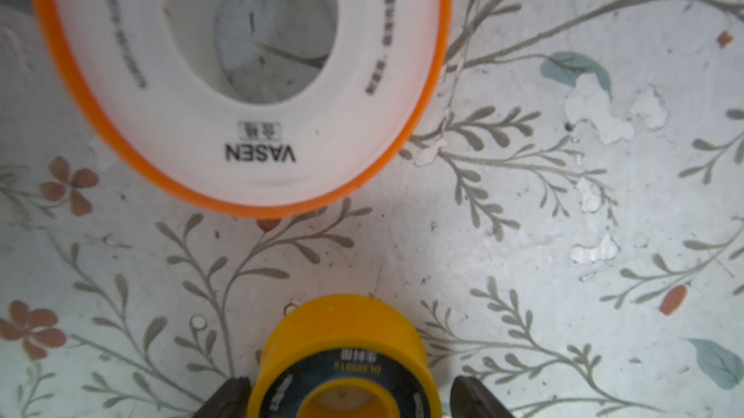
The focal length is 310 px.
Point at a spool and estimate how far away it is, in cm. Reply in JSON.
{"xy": [345, 402], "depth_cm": 9.5}
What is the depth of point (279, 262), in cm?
8.9
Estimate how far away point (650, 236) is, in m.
0.093
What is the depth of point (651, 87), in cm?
8.3
